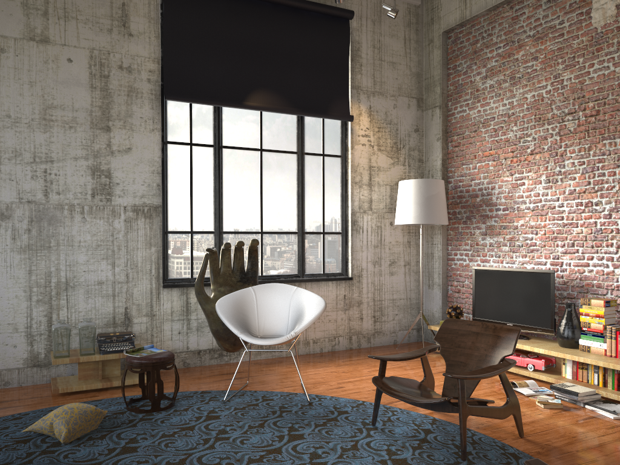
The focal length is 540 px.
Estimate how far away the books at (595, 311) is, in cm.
528.1
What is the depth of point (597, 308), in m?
5.26
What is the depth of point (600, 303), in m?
5.25
